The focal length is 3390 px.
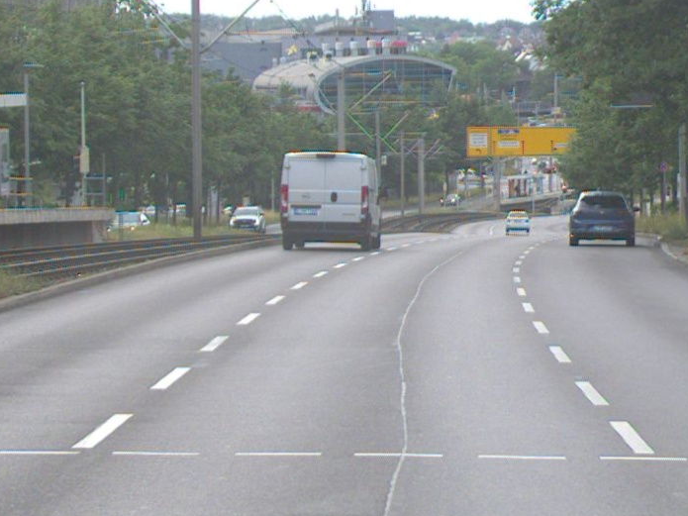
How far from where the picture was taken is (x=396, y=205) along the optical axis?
76462mm

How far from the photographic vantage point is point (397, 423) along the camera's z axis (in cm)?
2191

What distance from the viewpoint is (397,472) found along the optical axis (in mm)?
18195

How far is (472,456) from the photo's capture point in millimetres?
19305

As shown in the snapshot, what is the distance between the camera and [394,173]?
76403 millimetres

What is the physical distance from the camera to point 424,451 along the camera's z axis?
19667mm

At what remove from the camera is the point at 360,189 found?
251 feet

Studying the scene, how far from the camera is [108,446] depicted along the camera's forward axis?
1992 centimetres
